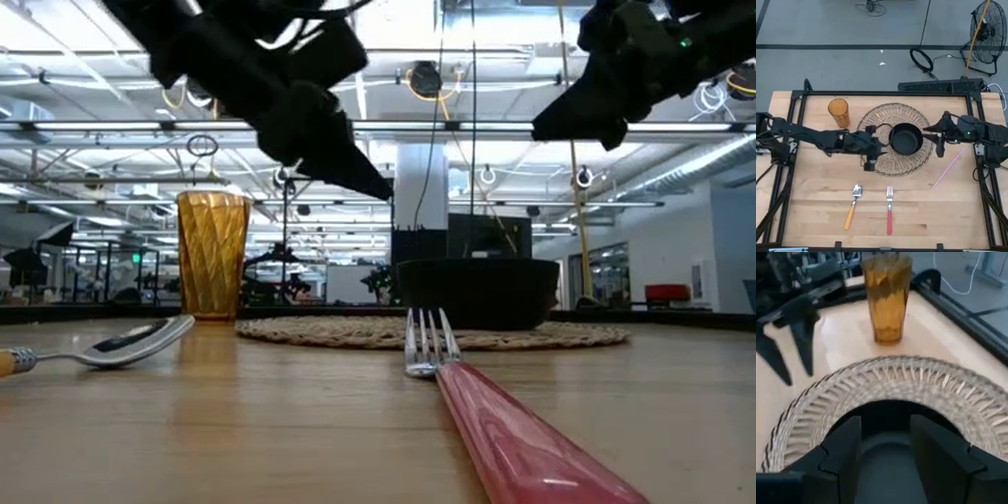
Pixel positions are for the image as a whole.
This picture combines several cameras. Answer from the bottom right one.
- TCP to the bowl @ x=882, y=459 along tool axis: 6.1in
